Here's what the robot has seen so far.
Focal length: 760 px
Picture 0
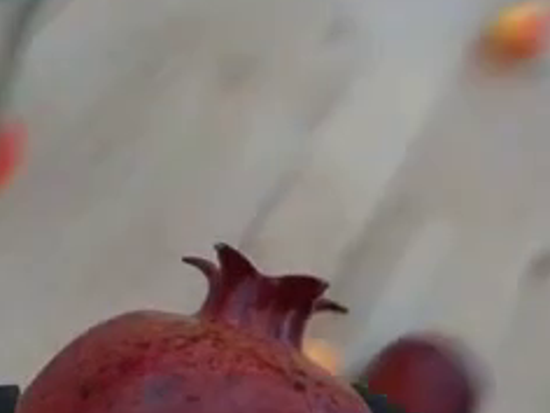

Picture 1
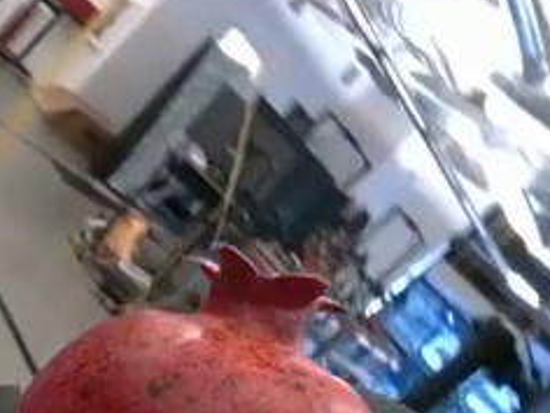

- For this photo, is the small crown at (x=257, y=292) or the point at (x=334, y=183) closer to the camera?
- The small crown at (x=257, y=292)
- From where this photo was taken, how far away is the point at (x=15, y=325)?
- About 338.2 cm
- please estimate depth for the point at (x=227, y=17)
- About 543.3 cm
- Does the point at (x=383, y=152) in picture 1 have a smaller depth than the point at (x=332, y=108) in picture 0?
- No
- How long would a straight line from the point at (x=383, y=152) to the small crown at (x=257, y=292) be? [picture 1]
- About 543.3 cm
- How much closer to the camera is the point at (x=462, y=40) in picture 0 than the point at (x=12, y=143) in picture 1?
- 480.8 cm
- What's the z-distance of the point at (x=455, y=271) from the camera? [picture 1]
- About 541.5 cm
